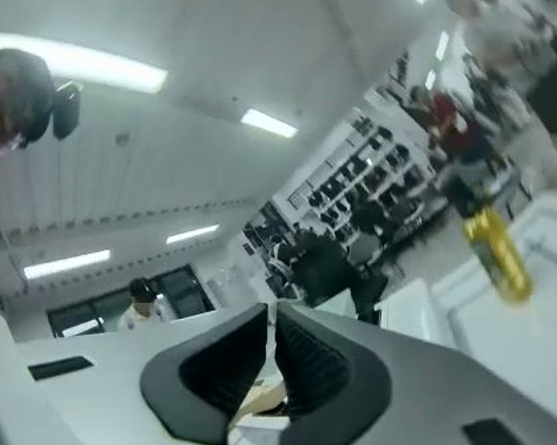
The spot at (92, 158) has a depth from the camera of 1.50 m.
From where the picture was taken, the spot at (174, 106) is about 1.51 m away.
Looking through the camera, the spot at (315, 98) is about 2.99 m away.
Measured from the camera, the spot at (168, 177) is 2.50 m away.
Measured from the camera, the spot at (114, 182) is 1.94 m away.
